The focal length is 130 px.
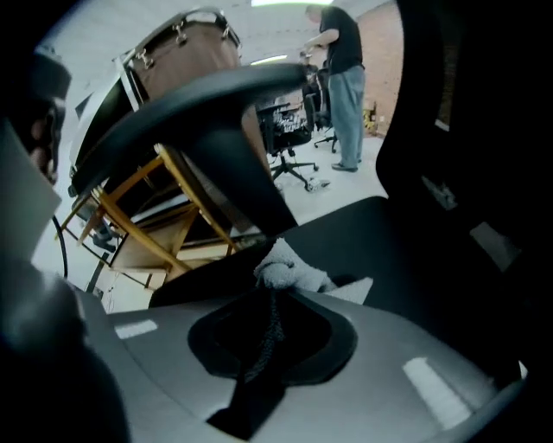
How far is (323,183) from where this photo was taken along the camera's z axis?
115.8 cm

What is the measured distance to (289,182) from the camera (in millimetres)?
1326

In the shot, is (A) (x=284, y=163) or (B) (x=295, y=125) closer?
(B) (x=295, y=125)

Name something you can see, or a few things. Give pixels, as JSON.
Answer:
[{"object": "pale grey cloth", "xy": [289, 272]}, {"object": "seat", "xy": [371, 233]}]

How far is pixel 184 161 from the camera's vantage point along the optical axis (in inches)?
15.36

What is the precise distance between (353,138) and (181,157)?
4.505 feet

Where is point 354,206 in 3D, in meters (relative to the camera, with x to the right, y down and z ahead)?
(0.125, -0.026, 0.194)

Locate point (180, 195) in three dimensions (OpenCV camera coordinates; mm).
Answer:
(-446, -124, 514)

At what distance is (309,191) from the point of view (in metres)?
1.169

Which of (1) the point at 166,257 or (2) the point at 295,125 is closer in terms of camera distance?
(1) the point at 166,257

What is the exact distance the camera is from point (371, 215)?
6.99 inches

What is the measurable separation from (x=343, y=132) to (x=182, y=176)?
1347mm

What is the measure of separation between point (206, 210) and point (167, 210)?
23.7 centimetres

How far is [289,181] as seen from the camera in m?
1.345

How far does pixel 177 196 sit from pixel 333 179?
130.7cm

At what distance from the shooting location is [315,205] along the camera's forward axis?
3.423 ft

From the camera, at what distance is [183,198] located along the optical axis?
501 mm
